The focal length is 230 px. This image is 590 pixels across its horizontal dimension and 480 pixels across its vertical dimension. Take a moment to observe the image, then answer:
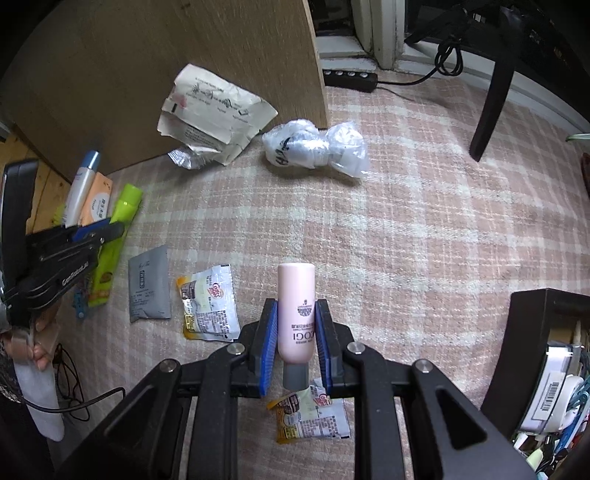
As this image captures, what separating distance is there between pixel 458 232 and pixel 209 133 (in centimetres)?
22.4

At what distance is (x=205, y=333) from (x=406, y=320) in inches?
6.24

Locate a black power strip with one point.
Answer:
(350, 79)

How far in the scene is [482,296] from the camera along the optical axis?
131 mm

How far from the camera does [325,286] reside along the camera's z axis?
0.16 m

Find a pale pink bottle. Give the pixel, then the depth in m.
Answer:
[296,307], 0.108 m

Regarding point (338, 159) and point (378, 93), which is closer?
point (338, 159)

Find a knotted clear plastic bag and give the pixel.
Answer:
[317,148]

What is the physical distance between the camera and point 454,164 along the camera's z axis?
157mm

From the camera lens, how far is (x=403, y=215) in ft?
0.53

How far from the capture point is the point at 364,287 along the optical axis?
0.514 feet

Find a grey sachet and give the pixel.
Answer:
(149,288)

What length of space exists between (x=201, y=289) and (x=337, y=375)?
0.459ft

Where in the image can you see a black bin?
[531,332]

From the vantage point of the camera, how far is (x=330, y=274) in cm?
16.4

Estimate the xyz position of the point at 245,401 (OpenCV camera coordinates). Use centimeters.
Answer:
(-4.4, 12.9, 15.7)

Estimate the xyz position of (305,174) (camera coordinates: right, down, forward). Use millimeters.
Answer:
(7, -63, 186)

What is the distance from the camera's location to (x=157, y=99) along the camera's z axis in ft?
0.52

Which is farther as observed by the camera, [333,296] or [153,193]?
[153,193]

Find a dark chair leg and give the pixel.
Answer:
[490,111]

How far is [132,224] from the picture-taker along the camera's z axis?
0.751 ft

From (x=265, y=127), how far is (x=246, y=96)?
0.132 feet

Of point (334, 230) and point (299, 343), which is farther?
point (334, 230)
